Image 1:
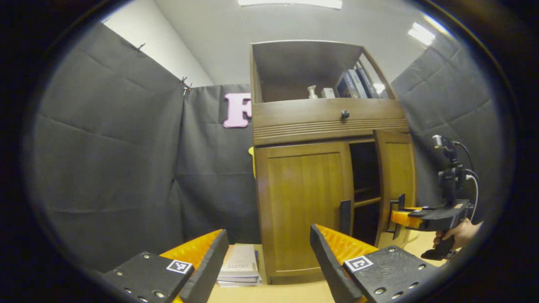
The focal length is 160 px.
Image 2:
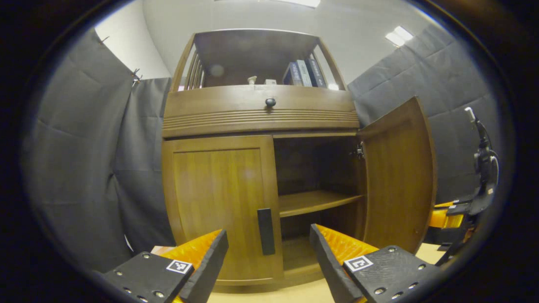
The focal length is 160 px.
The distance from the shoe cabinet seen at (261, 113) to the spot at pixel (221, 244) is 28.0 cm.
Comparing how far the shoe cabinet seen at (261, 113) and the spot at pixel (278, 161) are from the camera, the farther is the spot at pixel (278, 161).
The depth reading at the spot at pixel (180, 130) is 29.2 cm.
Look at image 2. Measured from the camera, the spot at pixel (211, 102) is 31.2 cm away.
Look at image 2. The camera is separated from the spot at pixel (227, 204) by 28.4 cm.
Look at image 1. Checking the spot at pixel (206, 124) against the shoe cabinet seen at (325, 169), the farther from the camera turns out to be the spot at pixel (206, 124).
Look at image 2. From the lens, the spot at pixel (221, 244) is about 11.1 cm away.
